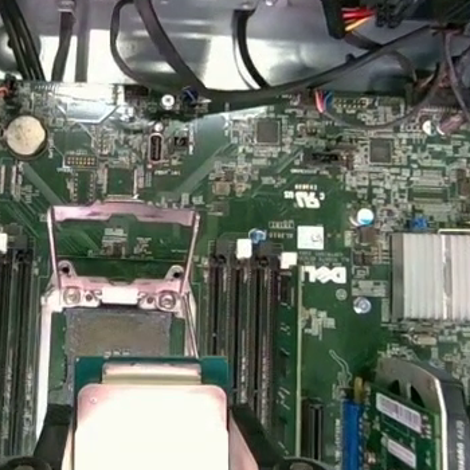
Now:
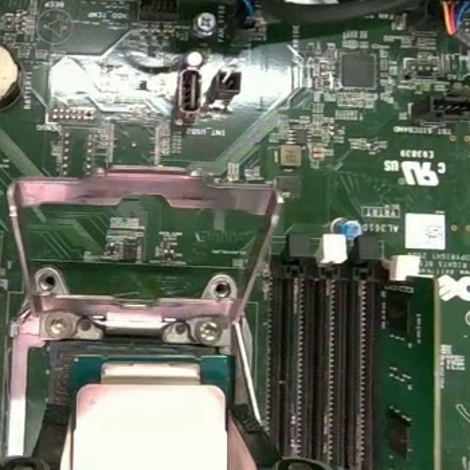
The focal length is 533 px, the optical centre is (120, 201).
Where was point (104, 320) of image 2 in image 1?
[100, 294]
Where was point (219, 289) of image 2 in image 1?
[176, 275]
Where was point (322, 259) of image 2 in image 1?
[237, 255]
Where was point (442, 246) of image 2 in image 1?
[321, 247]
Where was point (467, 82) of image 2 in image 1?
[339, 139]
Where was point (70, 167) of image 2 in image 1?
[78, 196]
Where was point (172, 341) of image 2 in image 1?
[144, 308]
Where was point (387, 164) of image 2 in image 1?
[286, 193]
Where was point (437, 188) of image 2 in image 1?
[318, 209]
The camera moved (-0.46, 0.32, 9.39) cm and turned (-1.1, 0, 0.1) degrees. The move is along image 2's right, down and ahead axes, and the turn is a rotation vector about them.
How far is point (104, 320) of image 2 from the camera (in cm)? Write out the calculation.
Match in image 1: (100, 294)
Lens distortion: small
Corrected for the turn = (100, 294) rotated by (1.1, 0, -0.1) degrees = (100, 284)
Parallax in y = 284 - 320 = -36 px
Pixels from centre = 284 - 201 = 83 px
Depth = (focal length × move down - pixels from centre × move ahead) / parallax = (533 × 0.32 - 83 × 9.39) / (-36) = (170.56 - 779.37) / (-36) = -608.81 / (-36) = 16.9 cm
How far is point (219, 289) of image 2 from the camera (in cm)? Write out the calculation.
Match in image 1: (176, 275)
Lens distortion: small
Corrected for the turn = (176, 275) rotated by (1.1, 0, -0.1) degrees = (176, 264)
Parallax in x = 176 - 219 = -43 px
Pixels from centre = 176 - 120 = 56 px
Depth = (focal length × move right - pixels from centre × move ahead) / parallax = (533 × (-0.46) - 56 × 9.39) / (-43) = (-245.18 - 525.84) / (-43) = -771.02 / (-43) = 17.9 cm
